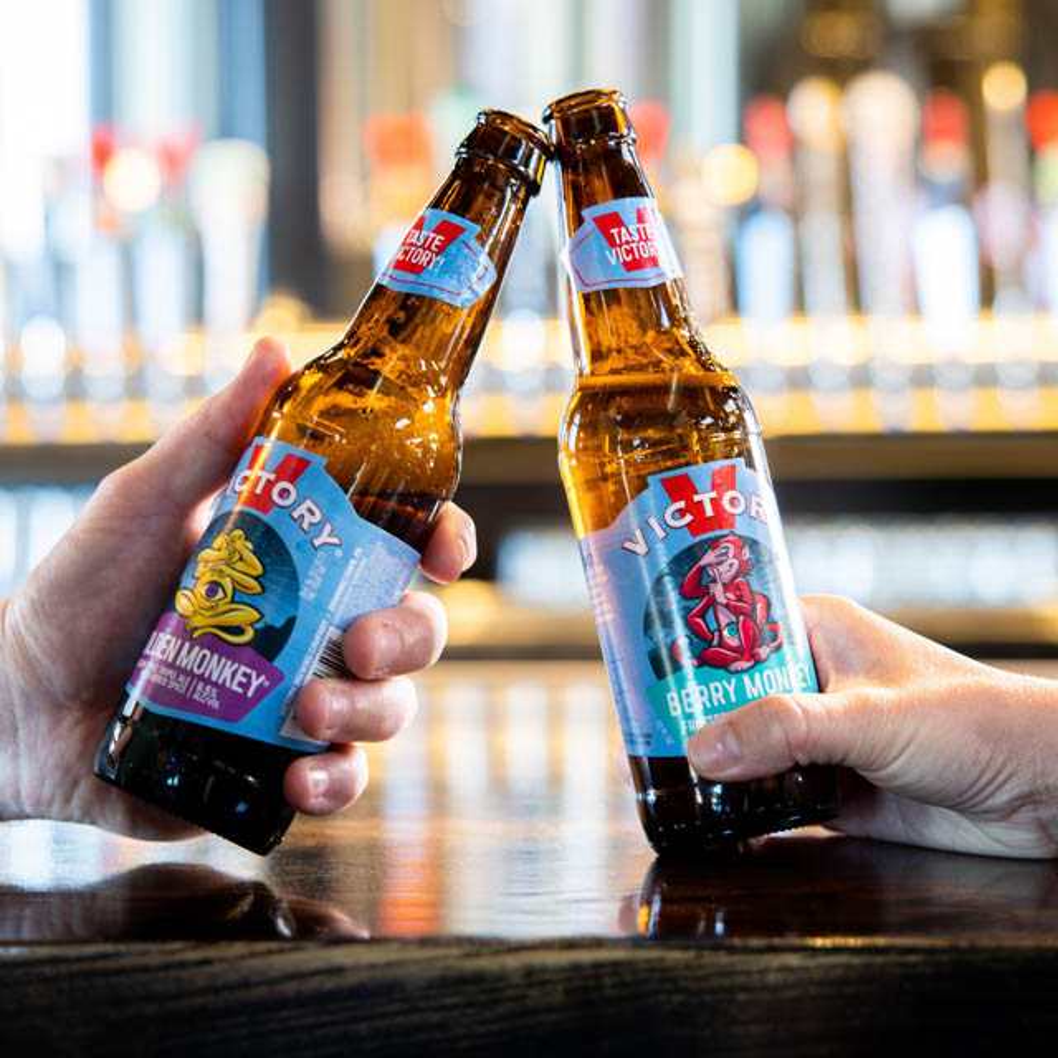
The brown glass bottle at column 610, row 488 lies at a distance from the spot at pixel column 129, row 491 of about 0.17 m.
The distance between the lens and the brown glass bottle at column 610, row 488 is 0.63 m.
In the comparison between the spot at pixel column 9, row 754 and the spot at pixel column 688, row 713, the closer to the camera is the spot at pixel column 688, row 713.
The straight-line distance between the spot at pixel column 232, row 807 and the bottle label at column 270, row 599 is 0.06 m.
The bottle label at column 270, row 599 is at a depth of 0.59 m.
